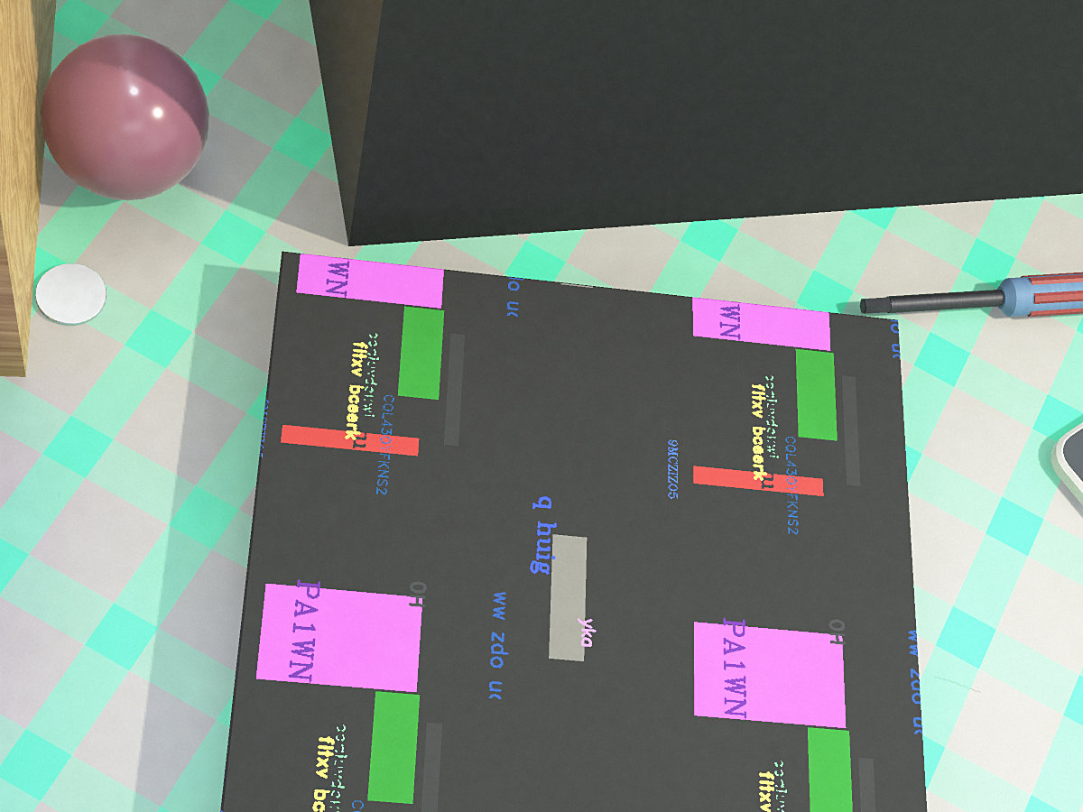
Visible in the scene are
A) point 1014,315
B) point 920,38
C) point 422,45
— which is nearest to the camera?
point 422,45

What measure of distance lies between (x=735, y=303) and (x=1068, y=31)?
0.14 m

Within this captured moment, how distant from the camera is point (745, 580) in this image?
0.64 m

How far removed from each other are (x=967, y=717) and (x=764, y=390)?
0.13 m

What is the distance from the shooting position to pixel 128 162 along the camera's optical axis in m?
0.65

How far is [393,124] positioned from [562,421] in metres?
0.11

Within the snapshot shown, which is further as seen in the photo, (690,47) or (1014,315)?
(1014,315)

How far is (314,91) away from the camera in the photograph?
727 millimetres

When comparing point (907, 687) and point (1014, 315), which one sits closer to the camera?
point (907, 687)

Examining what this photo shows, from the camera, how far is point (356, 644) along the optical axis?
0.60 meters

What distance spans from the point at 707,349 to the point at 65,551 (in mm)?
225

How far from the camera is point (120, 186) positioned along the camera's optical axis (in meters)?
0.66

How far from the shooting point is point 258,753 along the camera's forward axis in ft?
1.92

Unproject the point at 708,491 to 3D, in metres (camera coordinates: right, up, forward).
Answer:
(0.055, -0.028, 0.648)

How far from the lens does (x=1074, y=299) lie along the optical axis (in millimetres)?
724

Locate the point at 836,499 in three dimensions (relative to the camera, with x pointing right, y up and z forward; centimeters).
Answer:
(9.9, -3.1, 65.5)

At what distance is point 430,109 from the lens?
63.2 cm
